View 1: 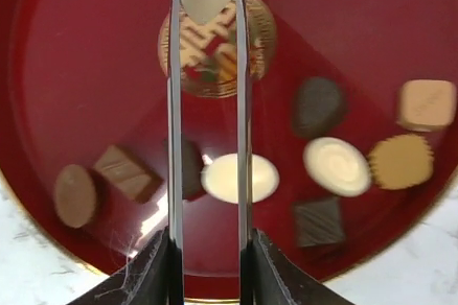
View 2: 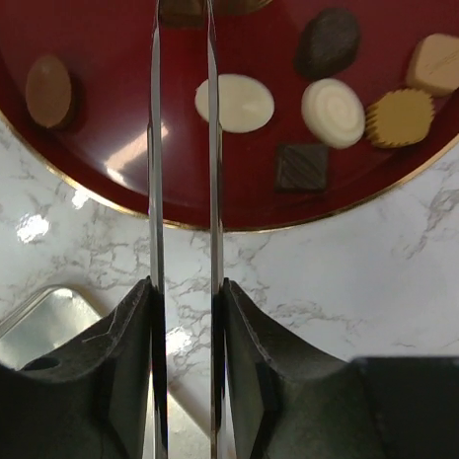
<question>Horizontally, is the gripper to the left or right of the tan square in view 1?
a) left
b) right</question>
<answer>a)</answer>
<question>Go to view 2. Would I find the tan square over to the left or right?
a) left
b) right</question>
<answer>b)</answer>
